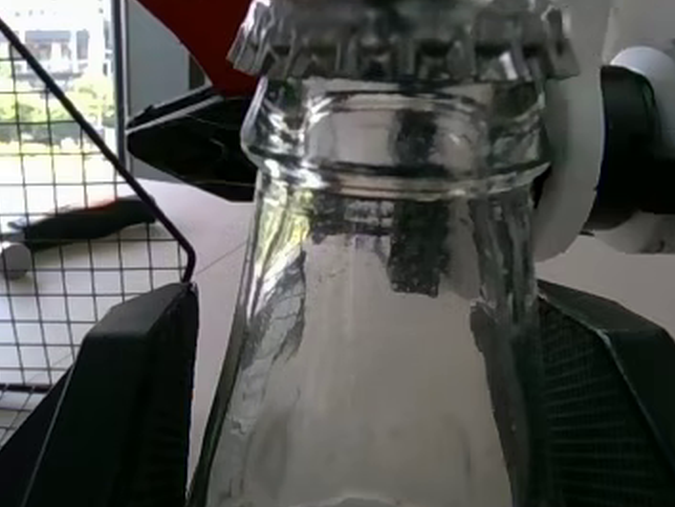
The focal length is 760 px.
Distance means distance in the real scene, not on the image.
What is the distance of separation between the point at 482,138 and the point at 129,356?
0.04 m

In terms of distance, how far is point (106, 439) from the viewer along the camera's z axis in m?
0.07

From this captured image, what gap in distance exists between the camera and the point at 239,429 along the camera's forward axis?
7.9 cm

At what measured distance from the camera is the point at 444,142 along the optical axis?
7.7cm

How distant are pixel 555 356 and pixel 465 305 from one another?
0.052 feet

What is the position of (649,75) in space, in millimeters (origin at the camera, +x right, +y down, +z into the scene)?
(85, -49, 212)

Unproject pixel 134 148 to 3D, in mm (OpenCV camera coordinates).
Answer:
(-54, -28, 196)

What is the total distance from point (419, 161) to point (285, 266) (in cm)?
1.8

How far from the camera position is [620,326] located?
0.267 feet

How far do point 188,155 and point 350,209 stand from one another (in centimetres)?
12.4

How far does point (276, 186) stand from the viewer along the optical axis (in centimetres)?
8.4

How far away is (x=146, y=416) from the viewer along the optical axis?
73 mm

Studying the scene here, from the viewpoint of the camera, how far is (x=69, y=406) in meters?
0.07

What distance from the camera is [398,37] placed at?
0.07 metres

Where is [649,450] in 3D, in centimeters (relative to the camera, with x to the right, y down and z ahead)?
(2.7, 1.7, 6.7)

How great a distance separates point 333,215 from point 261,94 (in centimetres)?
1.6

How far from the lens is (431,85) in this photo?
0.07 meters

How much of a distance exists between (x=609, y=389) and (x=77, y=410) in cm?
5.1
